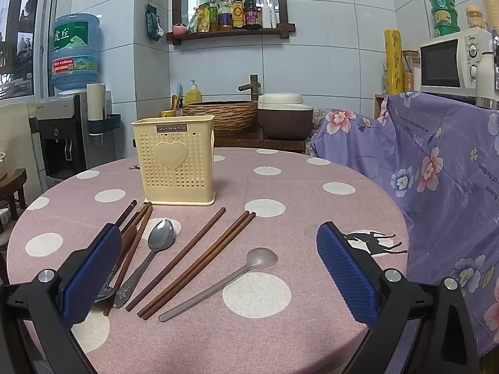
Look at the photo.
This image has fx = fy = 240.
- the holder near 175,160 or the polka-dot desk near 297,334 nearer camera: the polka-dot desk
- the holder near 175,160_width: 13.3 cm
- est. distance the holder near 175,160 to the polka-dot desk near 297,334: 32.6 cm
